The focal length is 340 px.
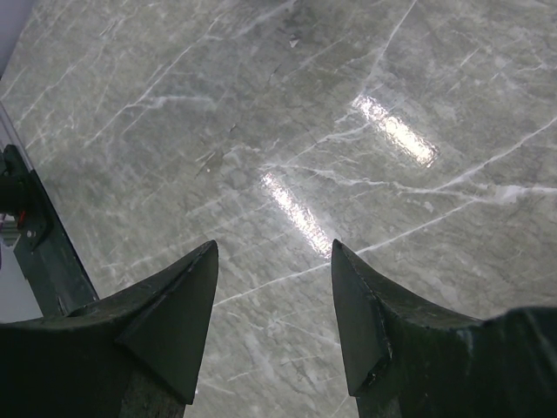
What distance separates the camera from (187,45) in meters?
0.405

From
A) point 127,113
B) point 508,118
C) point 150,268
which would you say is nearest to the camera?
point 508,118

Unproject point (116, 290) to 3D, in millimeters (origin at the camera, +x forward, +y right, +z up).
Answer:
(452, -224, -111)

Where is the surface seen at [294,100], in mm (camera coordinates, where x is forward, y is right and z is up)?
(331, 9, 103)

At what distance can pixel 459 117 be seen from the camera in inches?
10.29

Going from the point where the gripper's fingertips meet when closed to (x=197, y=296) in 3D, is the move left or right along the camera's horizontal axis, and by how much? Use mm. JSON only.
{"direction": "left", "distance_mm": 24}

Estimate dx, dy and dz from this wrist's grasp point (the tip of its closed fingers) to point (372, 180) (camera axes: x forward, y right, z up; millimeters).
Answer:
(143, 79, 41)

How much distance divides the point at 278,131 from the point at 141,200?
0.211m

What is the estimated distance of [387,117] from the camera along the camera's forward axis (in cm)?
28.8

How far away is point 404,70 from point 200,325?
25.9cm

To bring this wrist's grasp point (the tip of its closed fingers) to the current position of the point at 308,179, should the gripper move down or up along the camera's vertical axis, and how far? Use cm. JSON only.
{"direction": "up", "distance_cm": 4.4}

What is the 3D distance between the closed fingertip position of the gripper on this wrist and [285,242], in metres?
0.182

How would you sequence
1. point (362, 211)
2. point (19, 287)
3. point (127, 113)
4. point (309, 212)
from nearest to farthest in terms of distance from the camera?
point (362, 211)
point (309, 212)
point (127, 113)
point (19, 287)

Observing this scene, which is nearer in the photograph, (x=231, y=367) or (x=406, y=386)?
(x=406, y=386)

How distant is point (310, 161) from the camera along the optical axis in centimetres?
32.1

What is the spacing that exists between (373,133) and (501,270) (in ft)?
0.471

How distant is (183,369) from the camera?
0.325ft

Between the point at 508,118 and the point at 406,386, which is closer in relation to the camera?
the point at 406,386

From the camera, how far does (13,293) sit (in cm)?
57.9

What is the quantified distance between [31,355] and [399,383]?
0.190 ft

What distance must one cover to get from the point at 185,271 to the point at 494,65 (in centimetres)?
26.7

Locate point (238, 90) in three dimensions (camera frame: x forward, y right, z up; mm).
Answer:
(365, -49, 125)

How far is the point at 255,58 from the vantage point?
0.356 metres

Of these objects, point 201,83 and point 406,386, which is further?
point 201,83

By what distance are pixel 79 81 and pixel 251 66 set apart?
1.045 ft

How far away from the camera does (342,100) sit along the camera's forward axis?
30.8 cm

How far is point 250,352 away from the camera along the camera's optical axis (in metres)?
0.346
